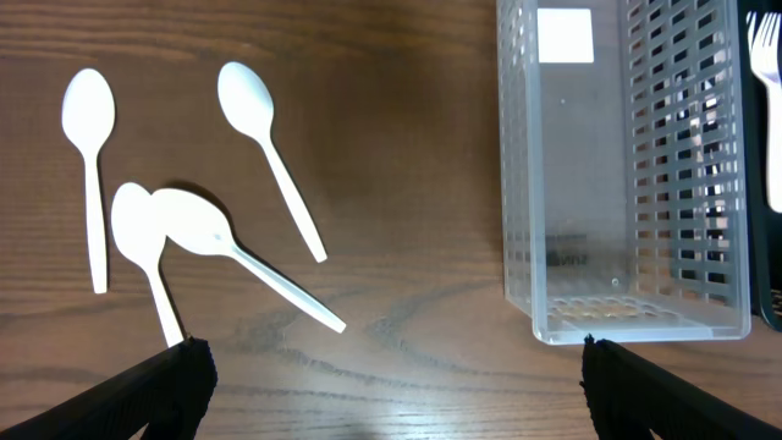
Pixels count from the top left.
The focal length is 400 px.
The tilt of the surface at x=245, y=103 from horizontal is 1 deg.
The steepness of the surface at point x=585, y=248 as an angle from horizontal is 1 deg.
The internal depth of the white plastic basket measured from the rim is 90 mm.
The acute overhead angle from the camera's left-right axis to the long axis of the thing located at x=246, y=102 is 59 deg.
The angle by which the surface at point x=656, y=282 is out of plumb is 1 deg.
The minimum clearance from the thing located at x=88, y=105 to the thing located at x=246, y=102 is 78 mm.
